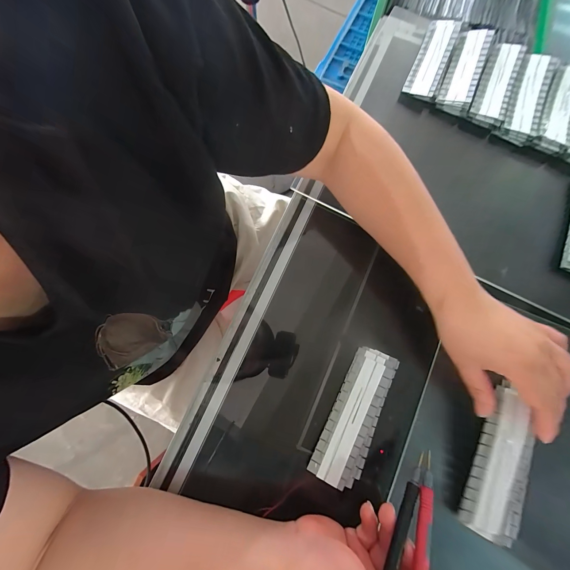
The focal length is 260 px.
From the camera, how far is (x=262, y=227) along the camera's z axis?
48.7 cm

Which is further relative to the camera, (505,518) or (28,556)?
(505,518)

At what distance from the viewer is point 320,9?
1598 mm

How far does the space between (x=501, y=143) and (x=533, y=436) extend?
1.150 ft

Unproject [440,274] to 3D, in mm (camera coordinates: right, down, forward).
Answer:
(139, -10, 234)

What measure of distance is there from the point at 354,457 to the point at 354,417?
0.126ft

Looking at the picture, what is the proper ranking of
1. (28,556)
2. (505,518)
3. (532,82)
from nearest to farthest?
1. (28,556)
2. (505,518)
3. (532,82)

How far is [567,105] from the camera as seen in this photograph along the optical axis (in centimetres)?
34.3

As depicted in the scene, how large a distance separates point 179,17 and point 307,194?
21.0 centimetres

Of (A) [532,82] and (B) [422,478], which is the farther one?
(A) [532,82]

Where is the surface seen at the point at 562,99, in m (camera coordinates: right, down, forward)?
(0.365, -0.243, 0.344)

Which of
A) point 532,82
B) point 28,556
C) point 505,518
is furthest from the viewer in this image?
point 532,82

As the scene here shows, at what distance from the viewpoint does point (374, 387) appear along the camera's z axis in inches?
10.70

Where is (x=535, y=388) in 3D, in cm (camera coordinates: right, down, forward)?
(19.7, 8.2, 20.6)

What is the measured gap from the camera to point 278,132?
203 millimetres

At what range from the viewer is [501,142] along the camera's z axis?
0.349 m

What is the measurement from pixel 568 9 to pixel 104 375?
148.1 centimetres

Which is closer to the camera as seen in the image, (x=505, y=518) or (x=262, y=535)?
(x=262, y=535)

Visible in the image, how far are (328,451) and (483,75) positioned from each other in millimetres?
512

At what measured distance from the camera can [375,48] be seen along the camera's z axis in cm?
37.8

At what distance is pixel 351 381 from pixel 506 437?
0.142 metres

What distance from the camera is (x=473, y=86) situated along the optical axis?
34.9 cm

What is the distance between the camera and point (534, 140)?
1.085ft
